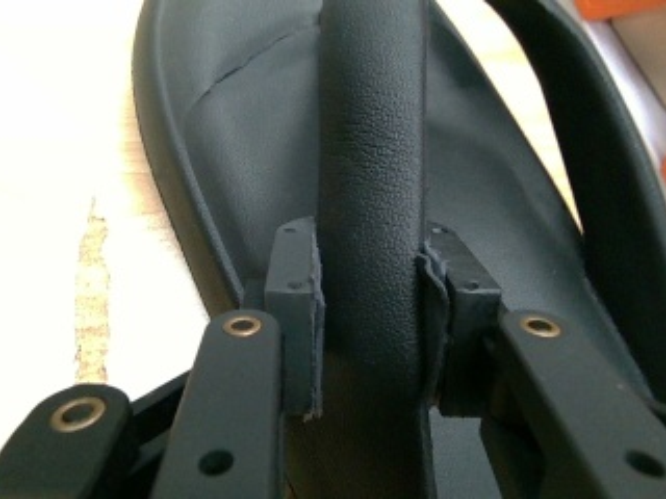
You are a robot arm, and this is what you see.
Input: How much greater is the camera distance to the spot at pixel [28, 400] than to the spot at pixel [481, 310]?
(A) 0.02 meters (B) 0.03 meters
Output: B
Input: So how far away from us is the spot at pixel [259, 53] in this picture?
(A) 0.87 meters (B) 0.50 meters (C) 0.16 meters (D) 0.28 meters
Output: C
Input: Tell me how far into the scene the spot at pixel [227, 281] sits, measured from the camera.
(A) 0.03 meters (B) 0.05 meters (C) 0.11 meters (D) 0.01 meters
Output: C
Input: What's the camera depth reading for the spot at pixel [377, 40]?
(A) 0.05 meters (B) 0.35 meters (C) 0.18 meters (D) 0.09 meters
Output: D
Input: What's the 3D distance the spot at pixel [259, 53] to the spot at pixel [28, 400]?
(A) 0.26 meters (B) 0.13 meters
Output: B
